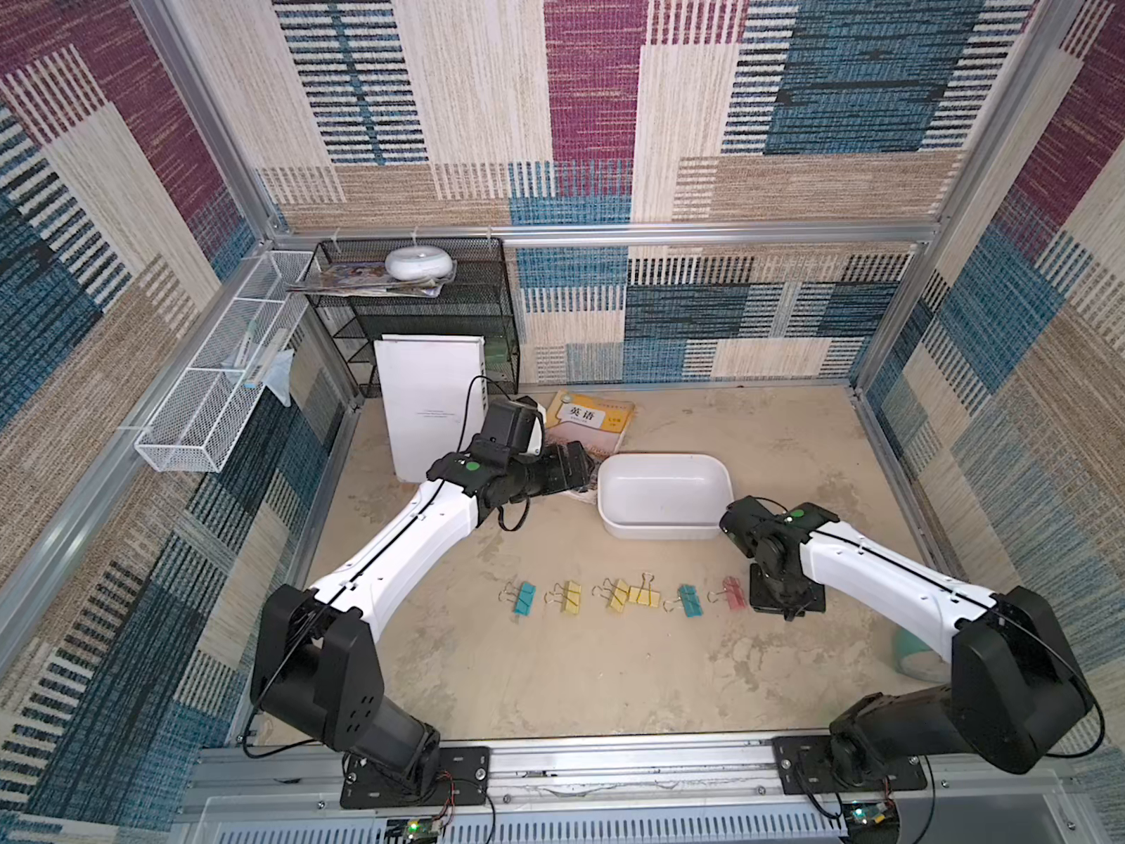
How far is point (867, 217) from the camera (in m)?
0.962
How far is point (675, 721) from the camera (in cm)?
79.7
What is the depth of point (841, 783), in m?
0.726
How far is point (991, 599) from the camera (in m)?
0.465
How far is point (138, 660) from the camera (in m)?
0.676
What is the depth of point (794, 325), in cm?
115.7
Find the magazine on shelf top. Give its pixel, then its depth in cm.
(372, 278), 92.0 cm
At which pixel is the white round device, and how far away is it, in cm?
(415, 263), 87.6 cm
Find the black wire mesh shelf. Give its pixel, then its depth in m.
(475, 302), 1.100 m
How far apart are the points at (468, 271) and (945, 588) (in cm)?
91.3
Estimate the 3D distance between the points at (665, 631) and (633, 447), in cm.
38.7
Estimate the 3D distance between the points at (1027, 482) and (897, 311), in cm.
42.9
